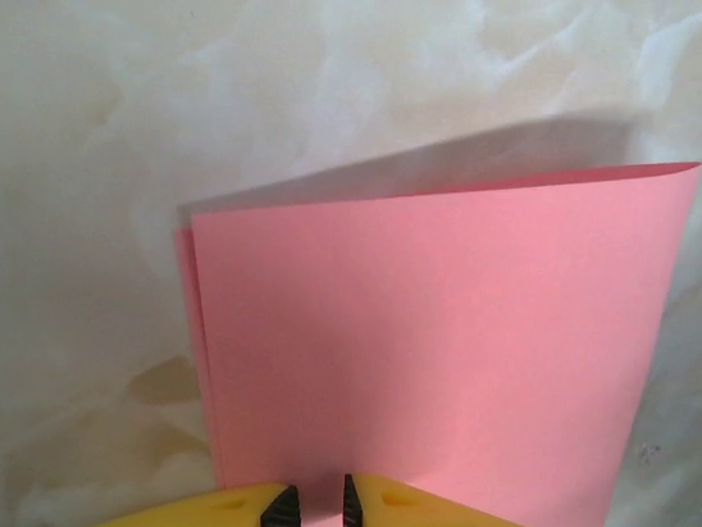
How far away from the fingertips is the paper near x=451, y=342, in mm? 39 mm.
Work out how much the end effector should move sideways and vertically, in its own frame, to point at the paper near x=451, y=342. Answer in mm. 25 mm to the right; 27 mm up.
